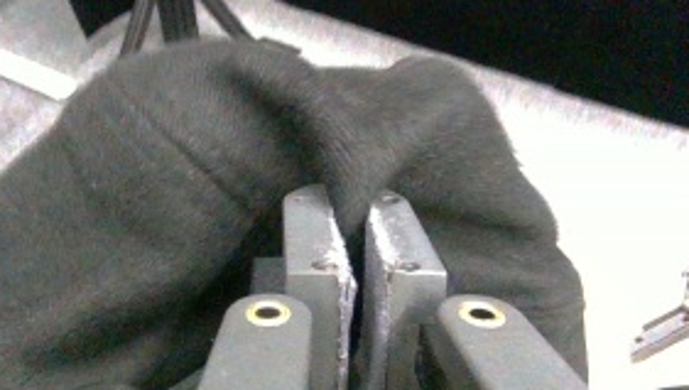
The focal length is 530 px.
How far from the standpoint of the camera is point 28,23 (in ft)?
5.598

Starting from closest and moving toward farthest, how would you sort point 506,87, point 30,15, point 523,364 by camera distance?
point 523,364, point 506,87, point 30,15

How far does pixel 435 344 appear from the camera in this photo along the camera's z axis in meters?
0.074

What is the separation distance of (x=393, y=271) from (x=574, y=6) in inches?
53.24

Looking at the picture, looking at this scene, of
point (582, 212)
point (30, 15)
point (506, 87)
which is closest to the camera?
point (582, 212)

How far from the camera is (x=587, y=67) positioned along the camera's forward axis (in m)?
1.357

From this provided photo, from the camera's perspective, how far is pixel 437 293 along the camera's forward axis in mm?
82

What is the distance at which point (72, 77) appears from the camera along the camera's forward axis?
155.5 centimetres

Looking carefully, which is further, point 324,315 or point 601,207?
point 601,207

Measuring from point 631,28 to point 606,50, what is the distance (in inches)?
2.89

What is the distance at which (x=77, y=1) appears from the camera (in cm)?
135.9

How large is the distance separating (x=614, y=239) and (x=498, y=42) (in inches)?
22.02

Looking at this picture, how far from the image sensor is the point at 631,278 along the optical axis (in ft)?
3.806

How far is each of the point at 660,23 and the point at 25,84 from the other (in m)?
1.637

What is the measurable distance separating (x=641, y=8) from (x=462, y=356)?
135.6cm

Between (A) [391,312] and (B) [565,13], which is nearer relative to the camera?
(A) [391,312]

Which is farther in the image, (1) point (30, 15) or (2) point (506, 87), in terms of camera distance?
(1) point (30, 15)

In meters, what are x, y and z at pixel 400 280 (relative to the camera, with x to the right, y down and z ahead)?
(0.008, 0.013, 0.080)

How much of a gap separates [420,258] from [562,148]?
140.6 centimetres

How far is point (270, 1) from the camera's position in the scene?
1.652 meters

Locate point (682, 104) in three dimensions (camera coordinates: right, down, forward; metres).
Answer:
(0.794, -0.214, 1.328)

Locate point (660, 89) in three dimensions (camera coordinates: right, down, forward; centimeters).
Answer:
(74.1, -24.9, 132.2)

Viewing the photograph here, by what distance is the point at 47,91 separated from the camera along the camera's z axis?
1.464 metres
